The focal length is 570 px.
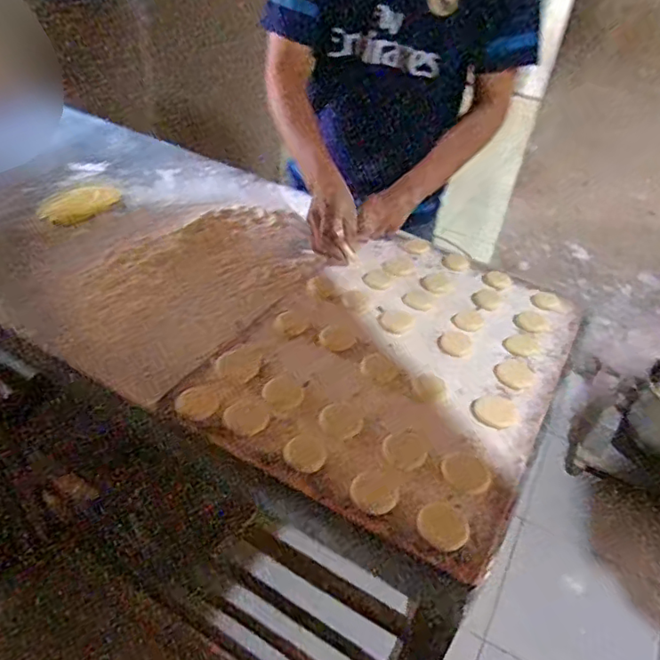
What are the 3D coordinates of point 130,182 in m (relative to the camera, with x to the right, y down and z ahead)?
(-0.428, -0.315, 1.213)

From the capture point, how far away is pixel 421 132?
1.159 m

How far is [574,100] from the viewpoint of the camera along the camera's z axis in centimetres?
180.7

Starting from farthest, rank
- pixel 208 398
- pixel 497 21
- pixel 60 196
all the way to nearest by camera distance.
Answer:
pixel 60 196 > pixel 497 21 > pixel 208 398

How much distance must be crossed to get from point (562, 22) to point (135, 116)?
4.126ft

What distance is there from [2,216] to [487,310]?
94.3 centimetres

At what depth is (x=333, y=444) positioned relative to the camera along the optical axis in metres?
0.689

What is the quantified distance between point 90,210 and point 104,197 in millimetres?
38

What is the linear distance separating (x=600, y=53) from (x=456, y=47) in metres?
0.873

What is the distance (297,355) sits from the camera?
0.802 metres

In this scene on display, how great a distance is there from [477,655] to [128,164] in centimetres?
140.5

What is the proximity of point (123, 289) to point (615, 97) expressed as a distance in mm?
1581

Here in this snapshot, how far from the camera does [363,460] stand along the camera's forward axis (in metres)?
0.672

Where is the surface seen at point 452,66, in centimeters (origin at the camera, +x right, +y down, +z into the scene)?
(23.4, -50.4, 108.3)

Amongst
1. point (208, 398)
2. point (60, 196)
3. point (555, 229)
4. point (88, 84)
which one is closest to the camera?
point (208, 398)

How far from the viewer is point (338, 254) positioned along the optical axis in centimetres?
97.4

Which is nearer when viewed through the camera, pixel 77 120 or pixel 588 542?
pixel 77 120

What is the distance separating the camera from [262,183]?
1.227 meters

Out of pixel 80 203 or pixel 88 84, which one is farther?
pixel 88 84

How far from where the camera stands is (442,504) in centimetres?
62.4

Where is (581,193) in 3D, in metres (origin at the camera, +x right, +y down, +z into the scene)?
(0.874, -0.475, 1.971)

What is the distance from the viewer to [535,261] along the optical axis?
2169 millimetres
